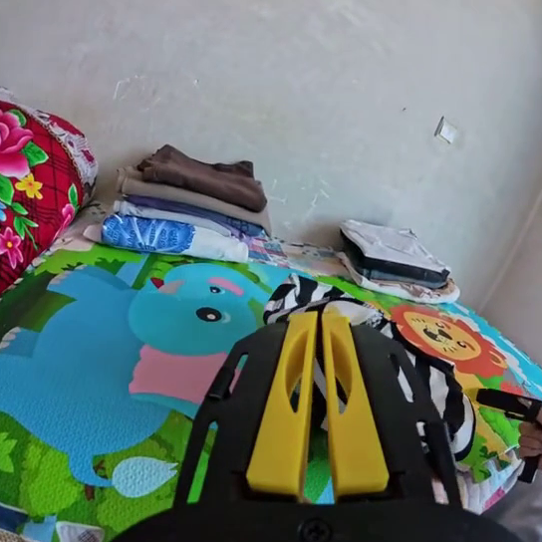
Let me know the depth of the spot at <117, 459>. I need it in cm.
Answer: About 24.8 cm from the camera.
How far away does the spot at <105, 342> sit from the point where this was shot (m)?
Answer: Estimated at 0.410 m.
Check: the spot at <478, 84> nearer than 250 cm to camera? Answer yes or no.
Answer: yes
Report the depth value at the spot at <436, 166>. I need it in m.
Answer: 1.214 m or so.
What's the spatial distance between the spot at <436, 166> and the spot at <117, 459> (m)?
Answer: Somewhere around 1.578 m.
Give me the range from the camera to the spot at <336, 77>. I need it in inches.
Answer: It's 38.5 in away.
